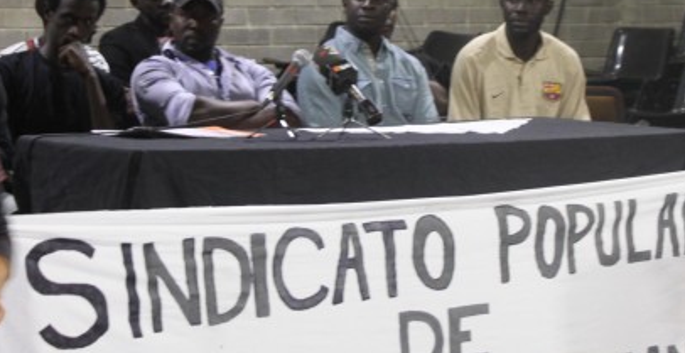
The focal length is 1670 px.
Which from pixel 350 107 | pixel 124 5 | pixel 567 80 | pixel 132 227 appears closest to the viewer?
pixel 132 227

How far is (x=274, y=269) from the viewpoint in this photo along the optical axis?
4.49 m

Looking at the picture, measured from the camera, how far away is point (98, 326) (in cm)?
421

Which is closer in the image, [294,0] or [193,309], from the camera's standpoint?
[193,309]

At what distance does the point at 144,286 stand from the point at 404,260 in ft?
2.62

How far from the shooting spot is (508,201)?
491 centimetres

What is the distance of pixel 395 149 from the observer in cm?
497

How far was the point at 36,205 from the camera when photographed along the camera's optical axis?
5144 millimetres

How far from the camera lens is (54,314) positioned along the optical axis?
415 cm

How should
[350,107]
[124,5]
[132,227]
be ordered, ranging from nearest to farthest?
[132,227]
[350,107]
[124,5]

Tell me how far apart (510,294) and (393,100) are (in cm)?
170

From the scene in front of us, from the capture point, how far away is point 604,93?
10.9m

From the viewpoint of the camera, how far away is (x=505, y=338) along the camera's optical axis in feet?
15.9

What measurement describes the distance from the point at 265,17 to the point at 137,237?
7.62m

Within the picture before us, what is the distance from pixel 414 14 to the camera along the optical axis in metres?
12.5

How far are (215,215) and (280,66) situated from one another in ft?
20.7

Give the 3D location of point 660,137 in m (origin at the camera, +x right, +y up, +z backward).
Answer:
(1.07, 0.13, -5.63)

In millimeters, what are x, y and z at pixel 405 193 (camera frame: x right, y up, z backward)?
(190, -51, -5021)

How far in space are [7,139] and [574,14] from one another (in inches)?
321

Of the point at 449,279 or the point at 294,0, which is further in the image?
the point at 294,0

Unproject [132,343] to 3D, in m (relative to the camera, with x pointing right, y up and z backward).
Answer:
(-0.54, -0.43, -4.25)

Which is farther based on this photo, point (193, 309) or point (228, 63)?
point (228, 63)

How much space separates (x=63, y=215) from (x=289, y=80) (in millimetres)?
1406
